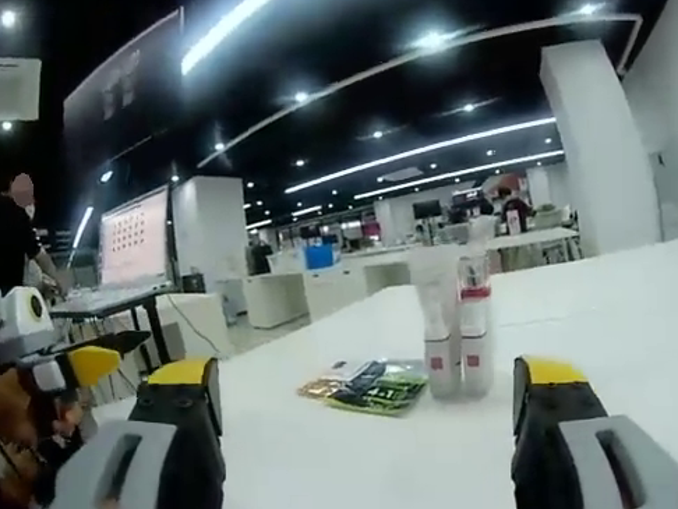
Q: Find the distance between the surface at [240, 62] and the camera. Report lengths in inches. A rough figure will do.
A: 92 in.
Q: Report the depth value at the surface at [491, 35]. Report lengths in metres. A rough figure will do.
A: The depth is 1.85 m.
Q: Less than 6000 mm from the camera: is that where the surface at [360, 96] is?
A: yep
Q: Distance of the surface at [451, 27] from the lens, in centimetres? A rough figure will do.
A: Maybe 195 cm.
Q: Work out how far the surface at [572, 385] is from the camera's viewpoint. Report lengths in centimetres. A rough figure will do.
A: The depth is 7 cm.
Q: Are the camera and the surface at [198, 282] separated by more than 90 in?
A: yep
